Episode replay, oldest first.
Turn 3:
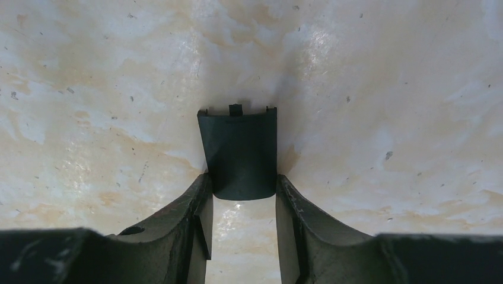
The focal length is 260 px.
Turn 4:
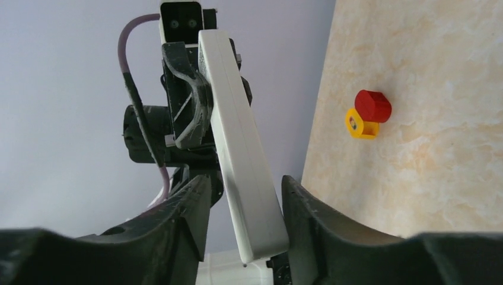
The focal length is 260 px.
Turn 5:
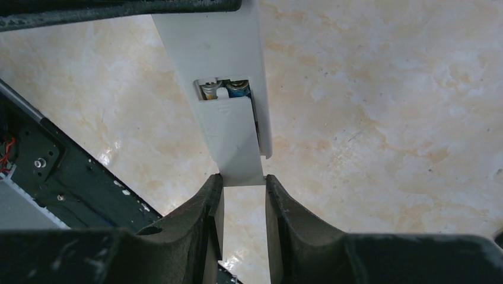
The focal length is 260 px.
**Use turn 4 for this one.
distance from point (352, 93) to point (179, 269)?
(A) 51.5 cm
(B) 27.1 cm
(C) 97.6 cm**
(A) 51.5 cm

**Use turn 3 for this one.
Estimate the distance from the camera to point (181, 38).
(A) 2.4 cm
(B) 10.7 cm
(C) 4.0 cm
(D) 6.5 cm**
(B) 10.7 cm

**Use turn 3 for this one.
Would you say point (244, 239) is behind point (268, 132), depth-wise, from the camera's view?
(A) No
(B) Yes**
(B) Yes

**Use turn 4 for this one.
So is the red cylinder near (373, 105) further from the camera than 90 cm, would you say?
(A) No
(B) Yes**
(A) No

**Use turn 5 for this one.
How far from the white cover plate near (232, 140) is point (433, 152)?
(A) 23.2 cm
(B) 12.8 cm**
(A) 23.2 cm

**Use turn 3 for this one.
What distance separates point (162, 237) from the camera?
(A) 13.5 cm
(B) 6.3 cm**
(B) 6.3 cm

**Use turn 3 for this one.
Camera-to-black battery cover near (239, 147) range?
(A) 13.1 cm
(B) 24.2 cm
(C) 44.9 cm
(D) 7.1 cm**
(A) 13.1 cm

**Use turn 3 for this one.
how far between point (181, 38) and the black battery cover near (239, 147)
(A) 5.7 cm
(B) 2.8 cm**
(A) 5.7 cm

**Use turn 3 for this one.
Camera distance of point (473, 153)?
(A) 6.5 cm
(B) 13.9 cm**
(B) 13.9 cm

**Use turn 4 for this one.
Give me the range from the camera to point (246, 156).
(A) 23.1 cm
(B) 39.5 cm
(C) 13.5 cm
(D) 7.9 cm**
(C) 13.5 cm

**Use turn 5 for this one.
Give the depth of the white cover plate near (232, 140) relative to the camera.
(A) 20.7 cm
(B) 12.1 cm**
(B) 12.1 cm

